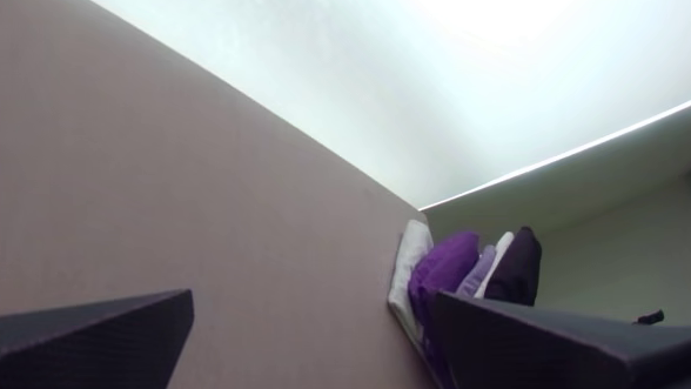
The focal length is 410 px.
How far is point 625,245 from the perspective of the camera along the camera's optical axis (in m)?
1.609

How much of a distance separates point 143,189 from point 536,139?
2.995 ft

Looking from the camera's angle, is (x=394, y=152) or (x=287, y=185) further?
(x=394, y=152)

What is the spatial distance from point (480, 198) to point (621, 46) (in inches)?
25.42

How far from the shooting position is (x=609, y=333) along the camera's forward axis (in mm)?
56

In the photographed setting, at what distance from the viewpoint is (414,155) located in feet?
2.925

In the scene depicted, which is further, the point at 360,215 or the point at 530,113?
the point at 530,113

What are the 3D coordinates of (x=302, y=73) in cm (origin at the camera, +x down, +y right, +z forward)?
(-18.3, -6.3, 59.1)

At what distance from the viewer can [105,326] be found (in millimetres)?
60

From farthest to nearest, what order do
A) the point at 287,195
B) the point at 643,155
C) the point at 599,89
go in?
1. the point at 643,155
2. the point at 599,89
3. the point at 287,195

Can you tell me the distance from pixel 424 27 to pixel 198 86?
0.367 m

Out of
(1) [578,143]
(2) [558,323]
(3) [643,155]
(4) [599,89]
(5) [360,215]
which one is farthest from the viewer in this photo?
(3) [643,155]

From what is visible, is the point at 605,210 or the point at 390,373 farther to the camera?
the point at 605,210

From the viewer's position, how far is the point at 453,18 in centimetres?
55.8

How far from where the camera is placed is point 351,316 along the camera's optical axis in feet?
1.496

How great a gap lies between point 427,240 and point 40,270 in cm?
61.0

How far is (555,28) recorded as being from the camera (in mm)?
607

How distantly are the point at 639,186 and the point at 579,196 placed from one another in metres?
0.428

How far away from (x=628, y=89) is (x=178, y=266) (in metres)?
1.019

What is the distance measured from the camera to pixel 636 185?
4.732ft

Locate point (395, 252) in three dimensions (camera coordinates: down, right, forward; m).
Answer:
(0.093, 0.081, 0.649)

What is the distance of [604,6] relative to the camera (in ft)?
1.847

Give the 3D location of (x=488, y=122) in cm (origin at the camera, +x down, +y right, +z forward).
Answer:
(-15.2, 30.6, 82.1)
